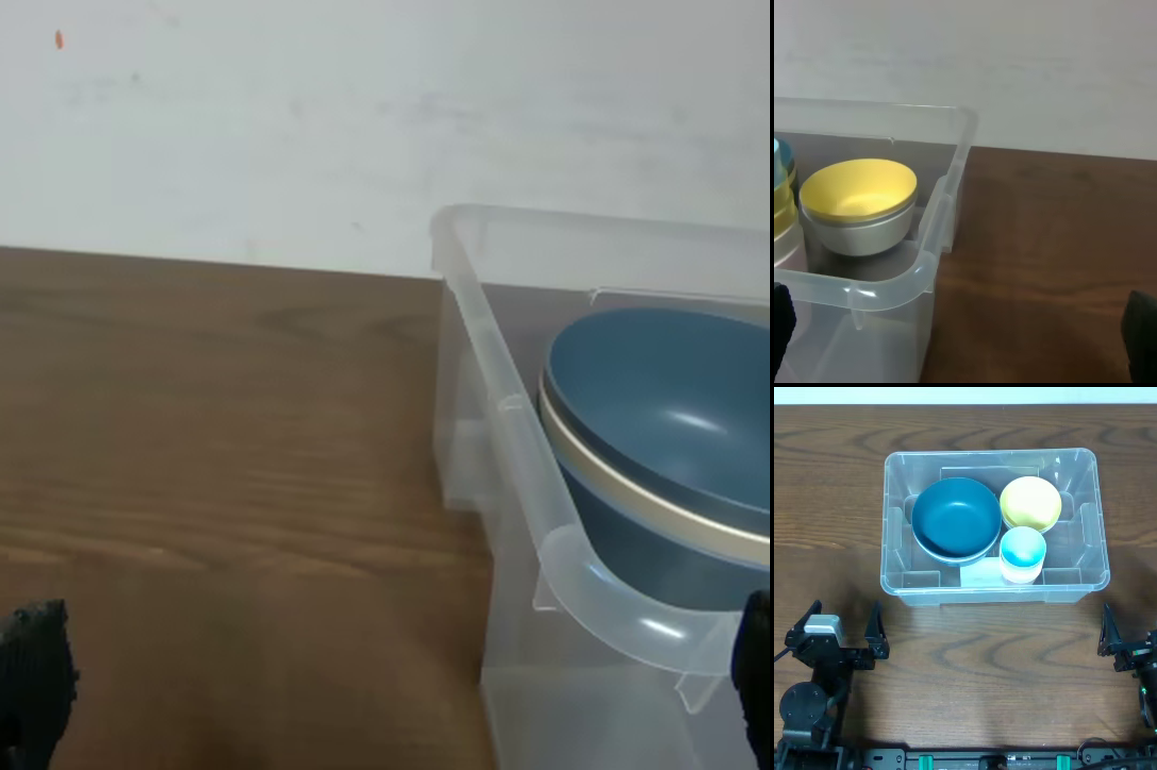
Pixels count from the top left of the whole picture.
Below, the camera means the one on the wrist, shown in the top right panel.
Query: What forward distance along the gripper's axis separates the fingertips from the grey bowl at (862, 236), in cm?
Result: Roughly 20 cm.
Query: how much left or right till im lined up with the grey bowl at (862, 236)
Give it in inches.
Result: Probably 3 in to the left.
